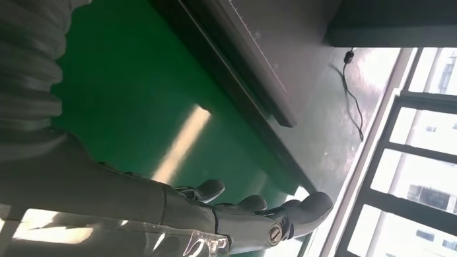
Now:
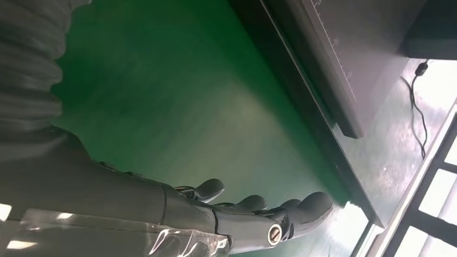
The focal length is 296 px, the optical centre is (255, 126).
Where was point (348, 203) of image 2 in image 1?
[298, 189]
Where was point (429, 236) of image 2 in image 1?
[382, 212]
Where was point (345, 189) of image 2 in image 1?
[290, 176]
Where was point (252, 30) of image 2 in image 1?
[177, 28]
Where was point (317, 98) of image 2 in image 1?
[249, 91]
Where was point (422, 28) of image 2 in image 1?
[343, 19]
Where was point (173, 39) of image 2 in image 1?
[90, 42]
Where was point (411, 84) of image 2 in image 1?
[342, 71]
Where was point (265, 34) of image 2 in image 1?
[189, 32]
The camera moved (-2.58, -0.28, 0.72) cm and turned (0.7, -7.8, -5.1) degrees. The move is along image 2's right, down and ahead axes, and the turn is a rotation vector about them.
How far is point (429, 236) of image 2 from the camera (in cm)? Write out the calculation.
Match in image 1: (382, 212)
Lens distortion: small
Without the rotation = (382, 212) rotated by (-0.7, 7.8, 5.1) degrees = (424, 236)
Disparity in x = 424 - 429 = -5 px, too small to triangulate
Estimated depth ≈ 150.9 cm
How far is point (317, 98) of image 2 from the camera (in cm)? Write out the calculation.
Match in image 1: (249, 91)
Lens distortion: small
Without the rotation = (249, 91) rotated by (-0.7, 7.8, 5.1) degrees = (292, 96)
Disparity in x = 292 - 317 = -25 px
Pixels from centre = 292 - 255 = 37 px
Depth = (focal length · move right - pixels from centre · move ahead) / disparity = (296 · (-2.58) - 37 · 0.72) / (-25) = (-763.68 - 26.64) / (-25) = -790.32 / (-25) = 31.6 cm
